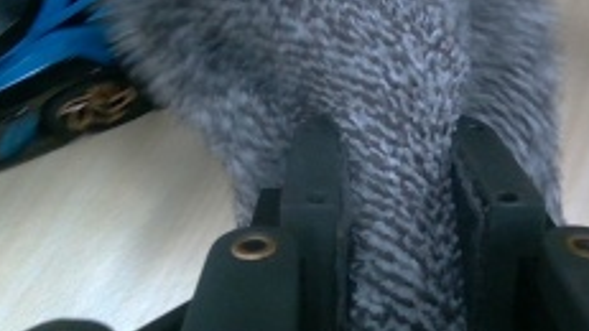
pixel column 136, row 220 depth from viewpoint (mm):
132
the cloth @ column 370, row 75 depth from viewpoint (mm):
81
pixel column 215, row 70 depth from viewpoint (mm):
84
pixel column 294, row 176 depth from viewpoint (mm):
73
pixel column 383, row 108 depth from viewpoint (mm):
79
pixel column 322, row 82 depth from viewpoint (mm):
81
